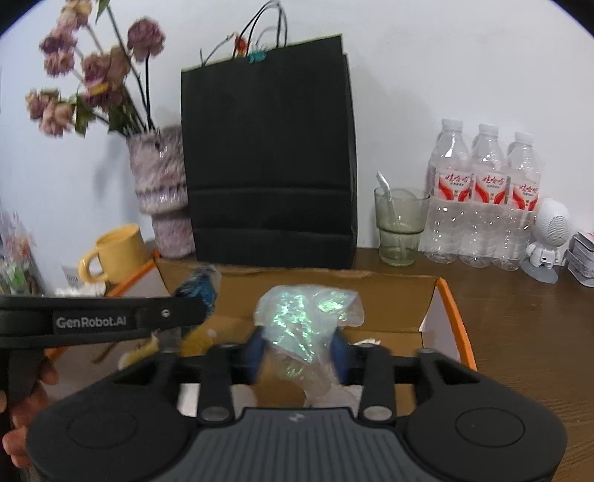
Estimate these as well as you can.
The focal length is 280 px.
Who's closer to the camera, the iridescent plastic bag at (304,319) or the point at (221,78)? the iridescent plastic bag at (304,319)
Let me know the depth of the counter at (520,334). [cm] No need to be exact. 24 centimetres
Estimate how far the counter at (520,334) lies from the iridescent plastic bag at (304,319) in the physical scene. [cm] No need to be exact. 29 centimetres
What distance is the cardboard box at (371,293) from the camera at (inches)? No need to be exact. 10 inches
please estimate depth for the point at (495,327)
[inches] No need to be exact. 10 inches
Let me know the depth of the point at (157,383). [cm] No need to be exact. 6 centimetres
